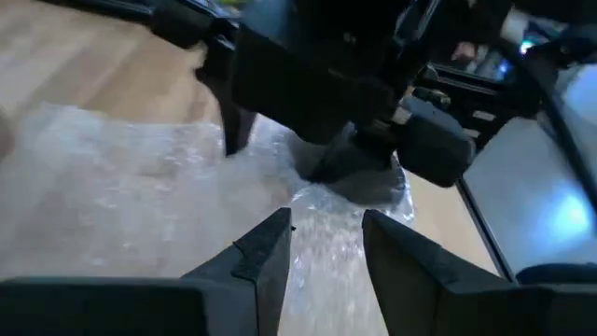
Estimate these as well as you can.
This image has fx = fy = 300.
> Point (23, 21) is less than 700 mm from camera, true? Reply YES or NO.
YES.
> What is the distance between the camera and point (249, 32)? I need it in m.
0.101 m.
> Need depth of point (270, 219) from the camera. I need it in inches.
3.7 in.
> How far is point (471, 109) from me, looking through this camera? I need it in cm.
56.0 cm.
